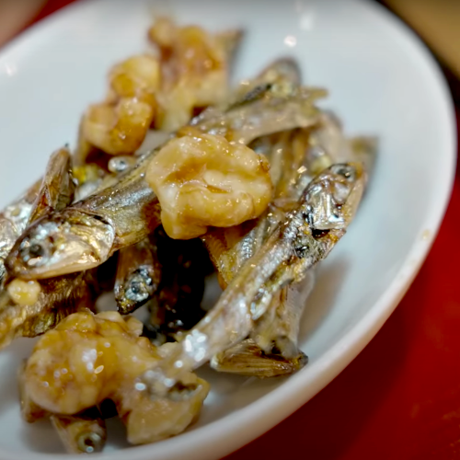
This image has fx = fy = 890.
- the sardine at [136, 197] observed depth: 137 mm.
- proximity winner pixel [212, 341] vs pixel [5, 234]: Pixel [212, 341].
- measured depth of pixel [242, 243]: 136 mm.
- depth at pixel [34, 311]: 130 mm.
